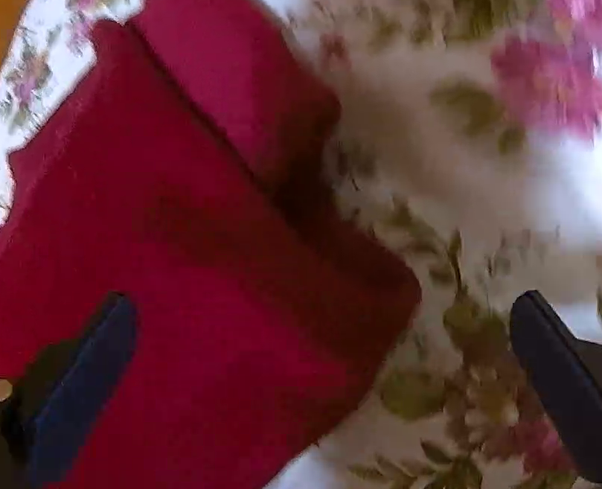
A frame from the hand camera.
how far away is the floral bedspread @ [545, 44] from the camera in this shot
12.1 cm
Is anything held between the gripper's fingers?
Nothing appears to be held
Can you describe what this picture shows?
A folded piece of dark red or magenta cloth lies on a white floral fabric, with two dark gripper fingers visible at the sides.
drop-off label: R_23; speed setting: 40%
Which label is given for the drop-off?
R_23
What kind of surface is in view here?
It is a white fabric printed with pink flowers and green leaves.
